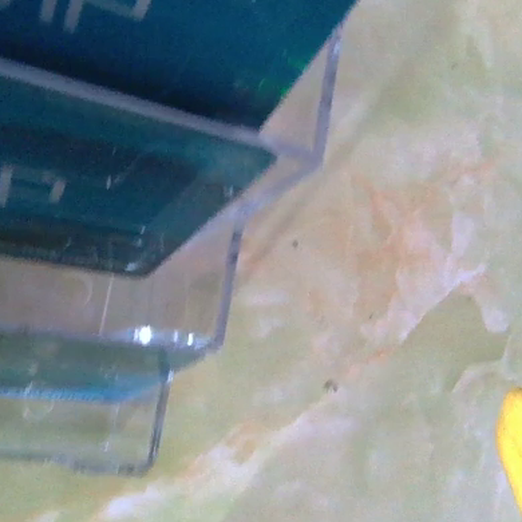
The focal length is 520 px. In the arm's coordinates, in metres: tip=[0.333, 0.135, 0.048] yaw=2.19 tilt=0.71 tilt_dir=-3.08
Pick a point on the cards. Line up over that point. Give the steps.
Cards: at (51, 170)
Going straight down, the gripper lands at: (170, 389)
Error right in the image ≈ -0.035 m
Error up in the image ≈ 0.039 m
Image right, in the arm's axes = (cos(yaw), sin(yaw)) = (cos(2.19), sin(2.19)) = (-0.580, 0.814)
Image up, in the arm's axes = (-sin(yaw), cos(yaw)) = (-0.814, -0.580)
Move = error right · image right + error up · image up = -0.035 · (-0.580, 0.814) + 0.039 · (-0.814, -0.580) = (-0.011, -0.051) m
Target = tip + move = (0.333, 0.135) + (-0.011, -0.051) = (0.322, 0.084) m
Length of the move = √((-0.011)² + (-0.051)²) = 0.052 m
Lined up already (within 0.02 m)? 0.052 ≥ 0.02, so no
